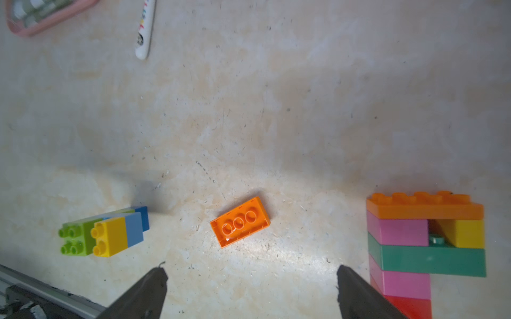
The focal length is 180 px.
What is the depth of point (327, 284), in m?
0.184
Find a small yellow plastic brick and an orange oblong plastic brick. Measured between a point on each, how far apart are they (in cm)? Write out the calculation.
Small yellow plastic brick: at (109, 230), depth ≈ 17.4 cm
Orange oblong plastic brick: at (247, 218), depth ≈ 19.3 cm
Offset in the image plane ≈ 13.4 cm
Depth offset = 19.3 − 17.4 = 1.9 cm
Distance = √(offset in the image plane² + depth offset²) = √(13.4² + 1.9²) = 13.5 cm
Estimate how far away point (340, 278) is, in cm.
8.9
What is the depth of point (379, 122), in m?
0.165
